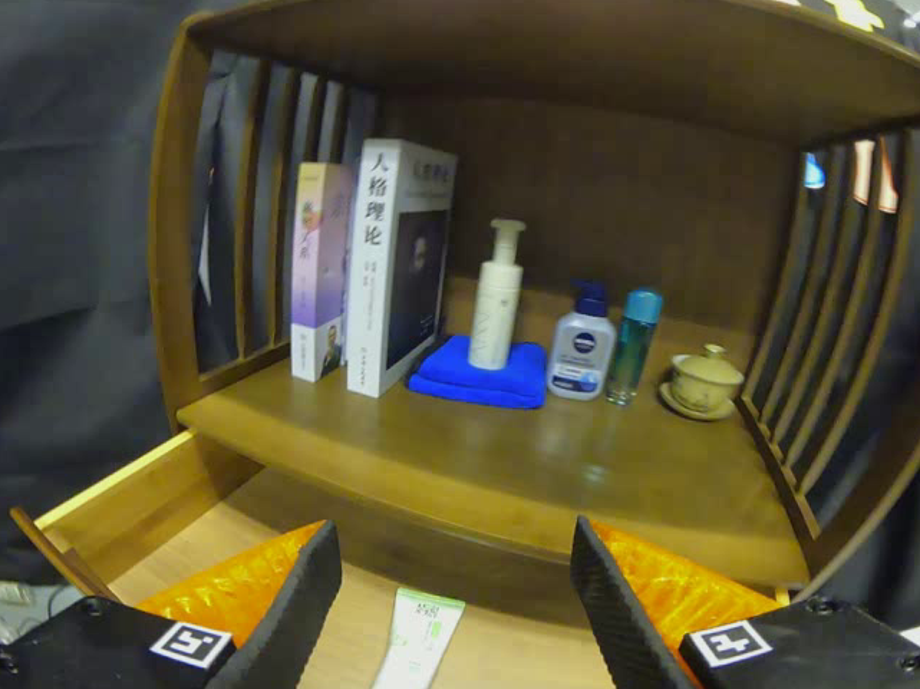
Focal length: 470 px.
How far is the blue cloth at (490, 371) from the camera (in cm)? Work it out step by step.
Physical span ≈ 12.6 cm
Edge pixels: (419, 366), (542, 376)
Span in pixels = √((542 − 419)² + (376 − 366)²) = 123 px
Depth = focal length × physical span / span in pixels = 470 × 12.6 / 123 = 48.1 cm
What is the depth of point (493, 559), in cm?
38.5
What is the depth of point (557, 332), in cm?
48.1
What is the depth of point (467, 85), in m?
0.466
